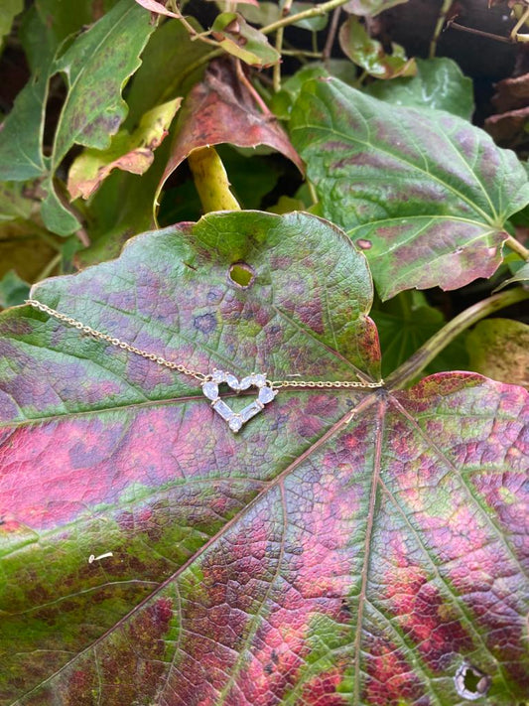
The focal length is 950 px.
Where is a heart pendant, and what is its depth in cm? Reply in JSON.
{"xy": [238, 387], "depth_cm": 17.2}
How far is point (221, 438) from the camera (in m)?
0.171
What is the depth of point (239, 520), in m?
0.168
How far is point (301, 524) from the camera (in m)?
0.167
